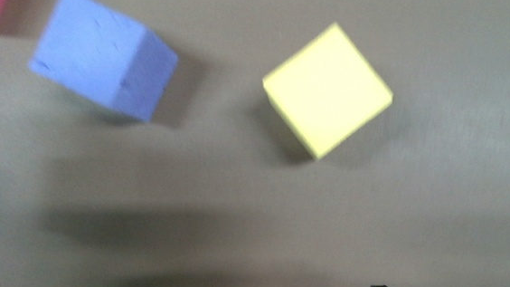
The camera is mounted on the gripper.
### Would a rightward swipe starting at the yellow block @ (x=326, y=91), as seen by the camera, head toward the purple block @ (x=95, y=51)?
No.

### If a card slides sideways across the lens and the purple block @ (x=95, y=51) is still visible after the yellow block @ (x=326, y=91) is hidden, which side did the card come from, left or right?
Right.

